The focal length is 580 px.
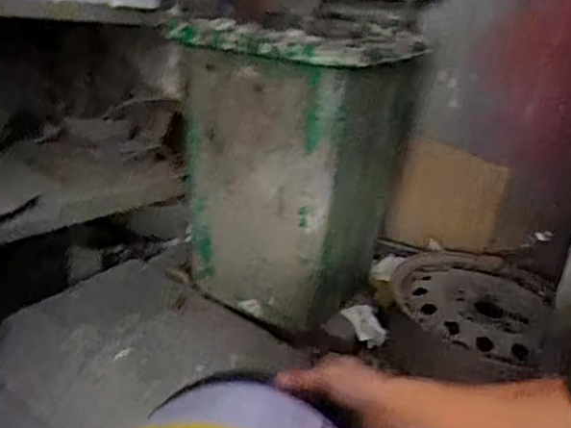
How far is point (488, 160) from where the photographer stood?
125.3 cm

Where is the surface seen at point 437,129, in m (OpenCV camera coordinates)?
(0.290, -0.161, 1.101)

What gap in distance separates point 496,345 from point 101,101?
946 millimetres

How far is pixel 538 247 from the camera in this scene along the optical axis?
118.3 centimetres

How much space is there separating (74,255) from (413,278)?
2.168 ft

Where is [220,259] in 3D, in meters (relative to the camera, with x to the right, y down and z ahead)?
(-0.121, 0.085, 1.086)

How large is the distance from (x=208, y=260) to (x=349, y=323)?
29.3 centimetres

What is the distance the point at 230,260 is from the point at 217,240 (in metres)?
0.046

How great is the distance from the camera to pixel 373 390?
545 mm

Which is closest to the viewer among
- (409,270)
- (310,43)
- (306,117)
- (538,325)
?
(310,43)

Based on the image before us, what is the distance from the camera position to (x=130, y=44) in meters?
1.135

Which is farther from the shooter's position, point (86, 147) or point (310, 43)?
point (86, 147)

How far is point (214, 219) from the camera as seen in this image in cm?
103.6

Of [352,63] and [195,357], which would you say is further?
[195,357]

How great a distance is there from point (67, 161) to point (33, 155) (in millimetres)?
77

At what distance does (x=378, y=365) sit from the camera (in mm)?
1059

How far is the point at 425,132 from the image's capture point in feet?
3.697

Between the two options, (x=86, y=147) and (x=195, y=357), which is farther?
(x=86, y=147)

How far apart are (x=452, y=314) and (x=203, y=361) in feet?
1.466

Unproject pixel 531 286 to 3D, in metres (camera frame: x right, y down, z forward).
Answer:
(0.493, 0.145, 1.162)

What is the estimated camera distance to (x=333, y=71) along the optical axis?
83.2cm

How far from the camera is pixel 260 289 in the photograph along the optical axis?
1101 millimetres

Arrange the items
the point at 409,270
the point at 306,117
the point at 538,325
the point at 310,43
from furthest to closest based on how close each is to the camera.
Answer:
the point at 409,270 > the point at 538,325 > the point at 306,117 > the point at 310,43
